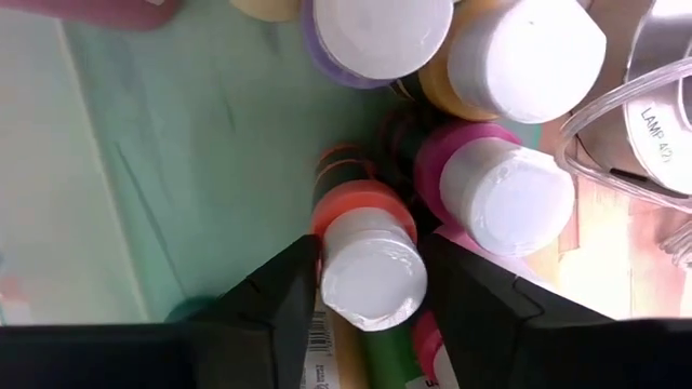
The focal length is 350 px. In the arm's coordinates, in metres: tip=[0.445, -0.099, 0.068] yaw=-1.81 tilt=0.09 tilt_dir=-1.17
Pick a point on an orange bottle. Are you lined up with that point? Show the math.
Orange bottle: pixel (362, 203)
Where the gripper would land: (378, 251)
Gap right in the picture ~ -0.005 m
Gap up in the picture ~ 0.016 m
Picture right, in the arm's axes = (cos(yaw), sin(yaw)) = (cos(-1.81), sin(-1.81)) = (-0.237, -0.972)
Picture up, in the arm's axes = (-sin(yaw), cos(yaw)) = (0.972, -0.237)
Move = gap right * picture right + gap up * picture up = -0.005 * (-0.237, -0.972) + 0.016 * (0.972, -0.237) = (0.017, 0.001) m
Goal = tip + move = (0.445, -0.099) + (0.017, 0.001) = (0.462, -0.098) m
Length of the move = sqrt(0.017**2 + 0.001**2) = 0.017 m
Lined up (within 0.02 m)? 0.017 < 0.02, so yes
